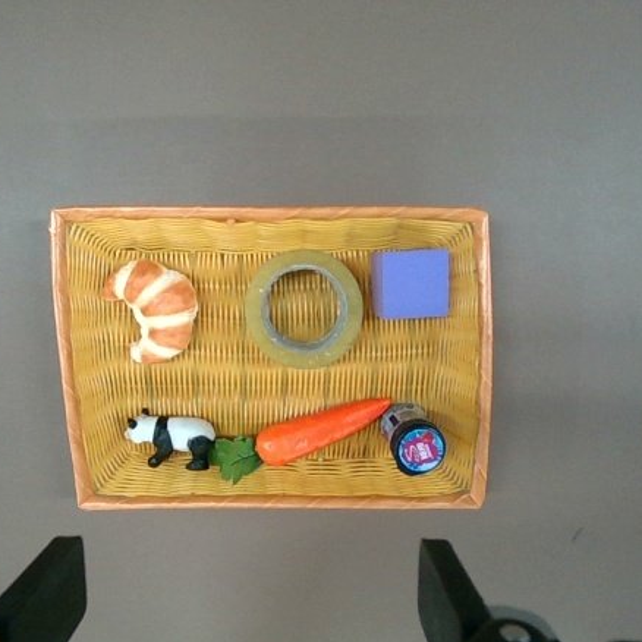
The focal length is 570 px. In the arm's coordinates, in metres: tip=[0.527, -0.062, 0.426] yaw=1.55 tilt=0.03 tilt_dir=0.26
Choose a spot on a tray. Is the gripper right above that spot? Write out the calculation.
Tray: at (283, 503)
Going straight down, the gripper lands at: (274, 369)
Error right in the image ≈ 0.007 m
Error up in the image ≈ -0.123 m
Image right, in the arm's axes = (cos(yaw), sin(yaw)) = (cos(1.55), sin(1.55)) = (0.021, 1.000)
Image up, in the arm's axes = (-sin(yaw), cos(yaw)) = (-1.000, 0.021)
Move = error right · image right + error up · image up = 0.007 · (0.021, 1.000) + (-0.123) · (-1.000, 0.021) = (0.123, 0.004) m
Goal = tip + move = (0.527, -0.062) + (0.123, 0.004) = (0.650, -0.058) m
Distance to move = √(0.123² + 0.004²) = 0.123 m
Lined up (within 0.02 m)? 0.123 ≥ 0.02, so no
